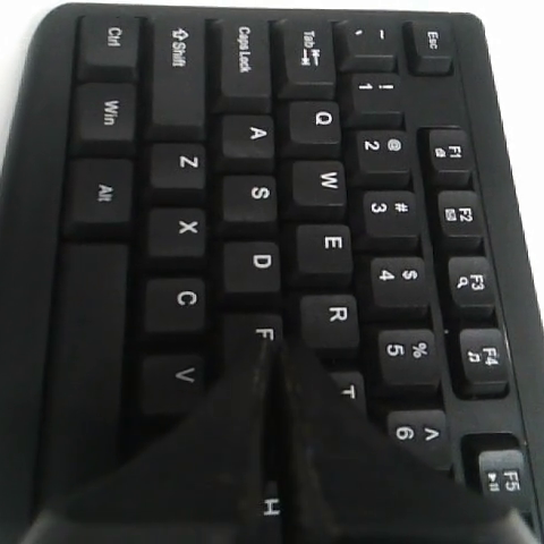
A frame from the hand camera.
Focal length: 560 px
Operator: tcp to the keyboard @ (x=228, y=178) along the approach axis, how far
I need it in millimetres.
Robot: Close to 45 millimetres.
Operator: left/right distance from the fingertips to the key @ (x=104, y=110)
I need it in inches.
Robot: Approximately 1.8 inches left.
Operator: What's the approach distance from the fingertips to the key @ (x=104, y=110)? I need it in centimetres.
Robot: 5.5 centimetres.
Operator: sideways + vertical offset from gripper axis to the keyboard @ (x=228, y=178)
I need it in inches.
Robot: Go 0.4 inches left and 1.5 inches up.
